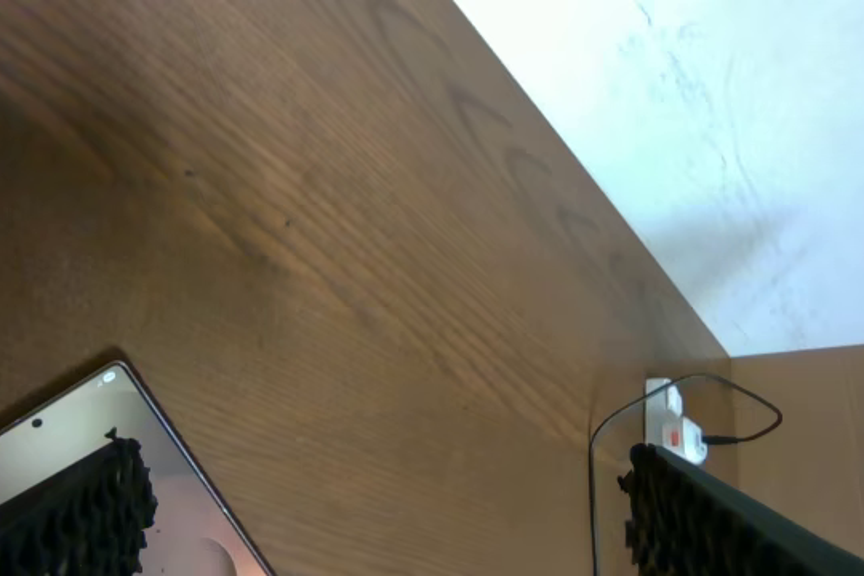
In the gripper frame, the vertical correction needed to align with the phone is 14.3 centimeters down.
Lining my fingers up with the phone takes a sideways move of 9.7 centimeters to the left.
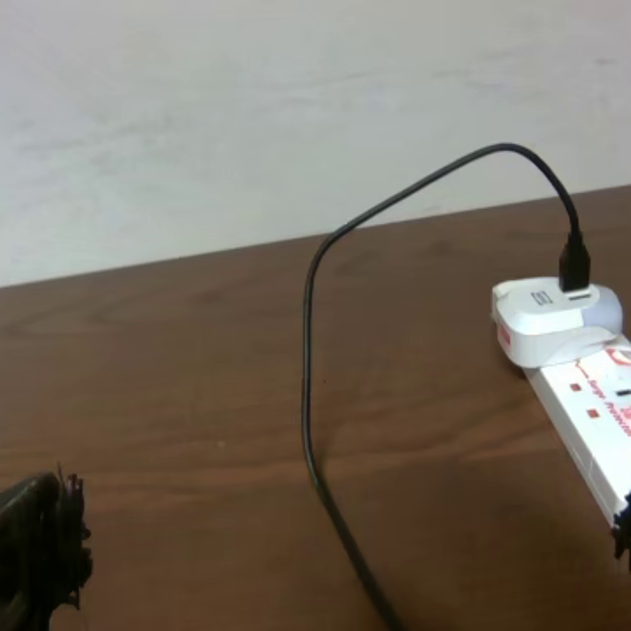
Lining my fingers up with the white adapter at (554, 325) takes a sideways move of 12.6 centimeters to the right.
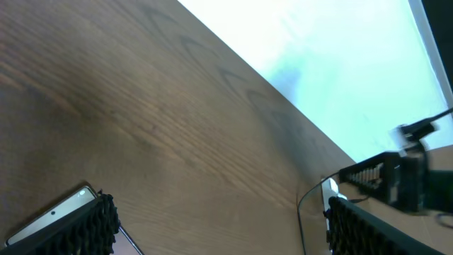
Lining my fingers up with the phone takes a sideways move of 17.9 centimeters to the left.
